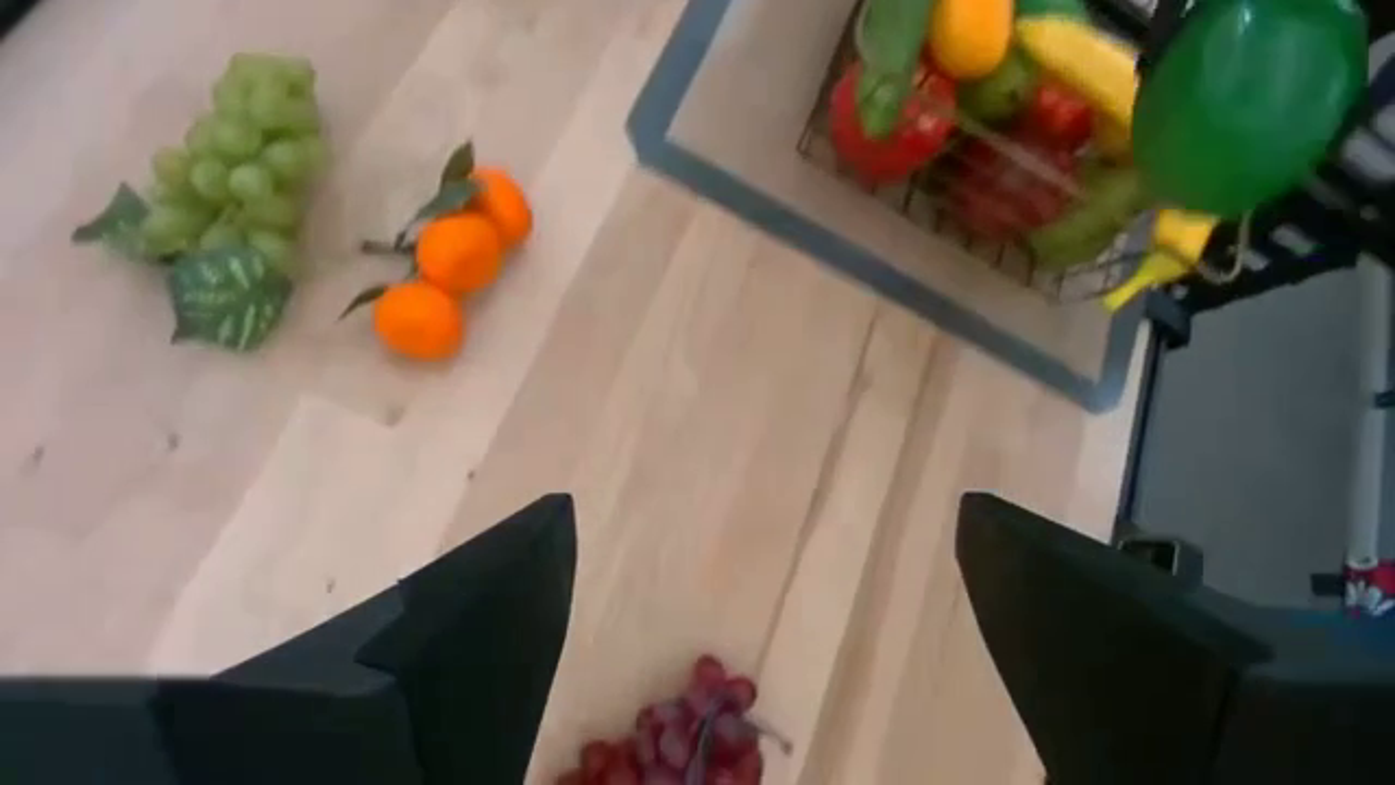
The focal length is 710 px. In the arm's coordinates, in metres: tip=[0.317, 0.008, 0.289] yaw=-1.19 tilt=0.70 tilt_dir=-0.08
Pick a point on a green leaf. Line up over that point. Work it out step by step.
Green leaf: at (229, 291)
Going straight down, the gripper lands at: (531, 574)
Gap right in the image ~ -0.149 m
Gap up in the image ~ 0.123 m
Image right, in the arm's axes = (cos(yaw), sin(yaw)) = (cos(-1.19), sin(-1.19)) = (0.372, -0.928)
Image up, in the arm's axes = (-sin(yaw), cos(yaw)) = (0.928, 0.372)
Move = gap right * image right + gap up * image up = -0.149 * (0.372, -0.928) + 0.123 * (0.928, 0.372) = (0.059, 0.184) m
Target = tip + move = (0.317, 0.008) + (0.059, 0.184) = (0.376, 0.192) m
Distance to move = sqrt(0.059**2 + 0.184**2) = 0.193 m
Lined up already (within 0.02 m)? 0.193 >= 0.02, so no
